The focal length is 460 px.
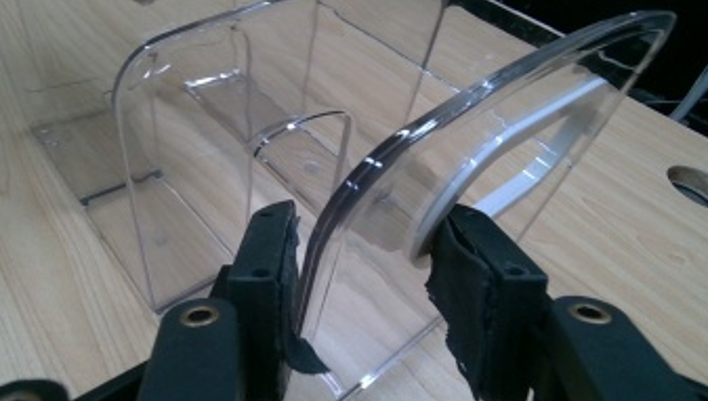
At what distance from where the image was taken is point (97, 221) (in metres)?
0.218

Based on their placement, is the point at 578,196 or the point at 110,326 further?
the point at 578,196

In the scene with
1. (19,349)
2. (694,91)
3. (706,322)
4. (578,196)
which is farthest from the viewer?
(694,91)

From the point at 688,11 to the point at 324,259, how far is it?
75.14 inches

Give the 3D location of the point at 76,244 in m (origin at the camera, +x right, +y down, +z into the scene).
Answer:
(-0.131, 0.021, 0.207)

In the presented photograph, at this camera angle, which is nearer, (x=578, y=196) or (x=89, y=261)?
(x=89, y=261)

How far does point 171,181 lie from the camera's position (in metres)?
0.247

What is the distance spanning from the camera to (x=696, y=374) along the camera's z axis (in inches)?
8.95

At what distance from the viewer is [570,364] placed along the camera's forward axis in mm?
63

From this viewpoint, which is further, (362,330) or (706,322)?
(706,322)

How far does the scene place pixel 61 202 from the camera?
22.2cm

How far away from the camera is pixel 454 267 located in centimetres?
8.9

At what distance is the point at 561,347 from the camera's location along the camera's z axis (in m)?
0.066

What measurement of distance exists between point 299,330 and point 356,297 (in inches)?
5.47

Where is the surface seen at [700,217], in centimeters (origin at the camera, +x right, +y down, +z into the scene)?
(23.4, 1.2, 32.1)

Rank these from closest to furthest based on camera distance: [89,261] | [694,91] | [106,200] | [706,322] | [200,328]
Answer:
[200,328] → [89,261] → [106,200] → [706,322] → [694,91]

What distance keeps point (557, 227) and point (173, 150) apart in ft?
0.777

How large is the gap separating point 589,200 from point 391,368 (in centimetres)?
19.4

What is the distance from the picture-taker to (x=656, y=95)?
1.756 m

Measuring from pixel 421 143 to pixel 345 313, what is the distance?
0.482 feet

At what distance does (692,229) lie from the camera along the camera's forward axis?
309 mm

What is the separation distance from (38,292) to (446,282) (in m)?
0.182

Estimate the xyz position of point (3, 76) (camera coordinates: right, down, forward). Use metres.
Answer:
(-0.230, -0.082, 0.284)
